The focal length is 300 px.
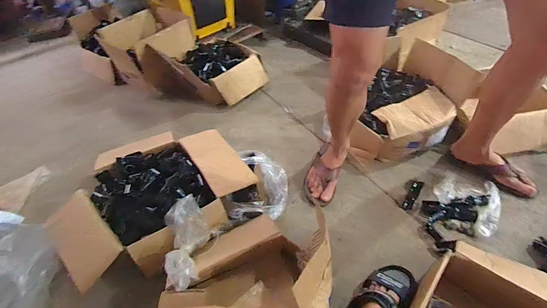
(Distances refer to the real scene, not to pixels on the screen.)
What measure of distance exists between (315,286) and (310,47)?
4.887 feet

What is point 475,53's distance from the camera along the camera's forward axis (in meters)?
1.477

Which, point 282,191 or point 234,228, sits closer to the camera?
point 234,228

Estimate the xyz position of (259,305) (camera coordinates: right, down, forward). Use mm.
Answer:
(-34, 359, 716)

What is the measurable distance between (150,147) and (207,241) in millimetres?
428

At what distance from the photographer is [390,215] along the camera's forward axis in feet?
3.055

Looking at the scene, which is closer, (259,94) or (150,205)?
(150,205)

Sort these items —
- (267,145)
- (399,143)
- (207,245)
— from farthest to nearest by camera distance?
(267,145) > (399,143) > (207,245)

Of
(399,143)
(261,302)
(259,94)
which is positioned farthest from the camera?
(259,94)

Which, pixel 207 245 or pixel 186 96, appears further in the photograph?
pixel 186 96

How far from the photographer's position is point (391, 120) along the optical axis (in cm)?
100.9

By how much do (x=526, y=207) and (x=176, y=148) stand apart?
44.85 inches

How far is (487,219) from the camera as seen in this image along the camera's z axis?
2.861 feet

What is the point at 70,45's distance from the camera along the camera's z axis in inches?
93.29

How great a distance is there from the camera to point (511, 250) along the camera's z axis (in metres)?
0.814

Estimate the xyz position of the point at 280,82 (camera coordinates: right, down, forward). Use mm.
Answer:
(38, -369, 1549)

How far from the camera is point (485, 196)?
0.924m

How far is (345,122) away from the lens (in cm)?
80.3

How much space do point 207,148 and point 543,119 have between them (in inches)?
44.06

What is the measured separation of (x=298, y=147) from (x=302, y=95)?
45.1 cm

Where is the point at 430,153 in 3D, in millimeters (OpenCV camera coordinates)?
(562, -1, 1081)

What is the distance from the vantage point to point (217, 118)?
135.2cm

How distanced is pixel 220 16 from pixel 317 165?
1.105 metres
